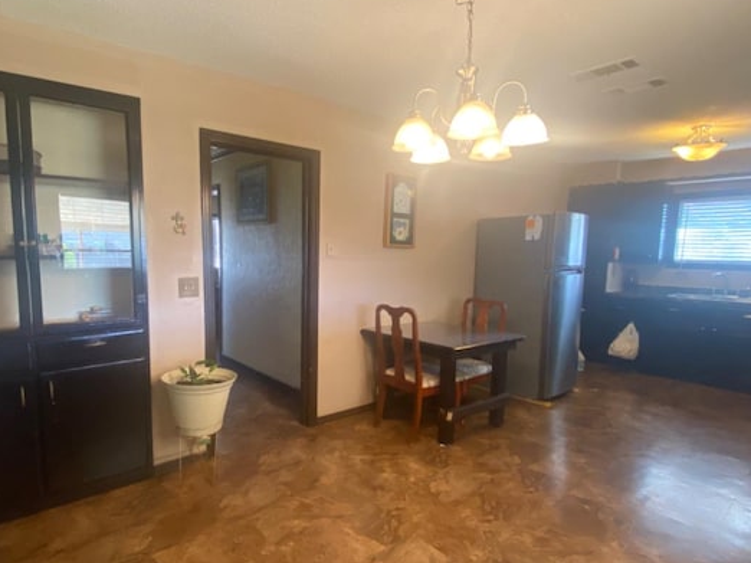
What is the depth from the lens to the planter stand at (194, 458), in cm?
281.0
